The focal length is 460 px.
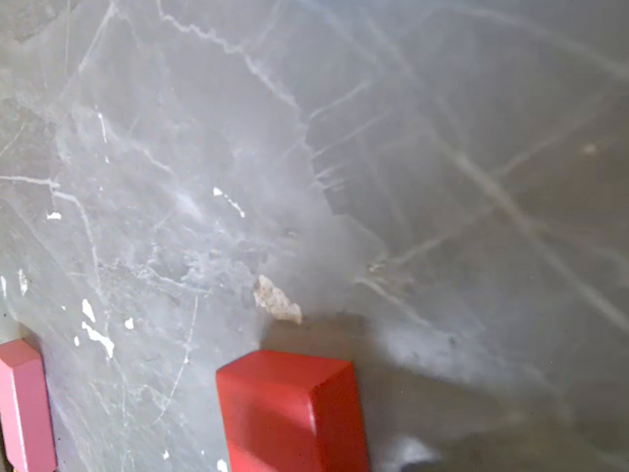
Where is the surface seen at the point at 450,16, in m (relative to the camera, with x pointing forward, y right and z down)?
(0.077, 0.021, -0.032)

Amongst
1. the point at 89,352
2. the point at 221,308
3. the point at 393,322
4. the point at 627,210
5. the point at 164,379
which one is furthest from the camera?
the point at 89,352

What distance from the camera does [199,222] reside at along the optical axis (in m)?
0.122

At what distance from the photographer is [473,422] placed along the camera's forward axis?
0.086m

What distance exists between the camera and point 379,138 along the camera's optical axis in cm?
8.8

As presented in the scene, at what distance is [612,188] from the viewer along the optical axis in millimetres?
69

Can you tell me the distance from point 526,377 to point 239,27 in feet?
0.280

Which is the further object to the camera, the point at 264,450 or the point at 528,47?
the point at 264,450

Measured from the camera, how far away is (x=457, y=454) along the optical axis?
0.089 metres

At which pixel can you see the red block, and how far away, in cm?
[291, 426], 9.2 cm

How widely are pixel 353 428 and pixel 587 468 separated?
3.9 centimetres

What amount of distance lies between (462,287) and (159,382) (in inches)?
4.21

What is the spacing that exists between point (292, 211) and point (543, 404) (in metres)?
0.056

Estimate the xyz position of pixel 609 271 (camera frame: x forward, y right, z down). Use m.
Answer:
(0.071, 0.040, 0.005)

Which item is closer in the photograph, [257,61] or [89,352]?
[257,61]

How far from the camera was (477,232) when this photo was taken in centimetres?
8.1

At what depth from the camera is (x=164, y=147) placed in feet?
0.414

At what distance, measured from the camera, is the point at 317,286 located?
102 mm
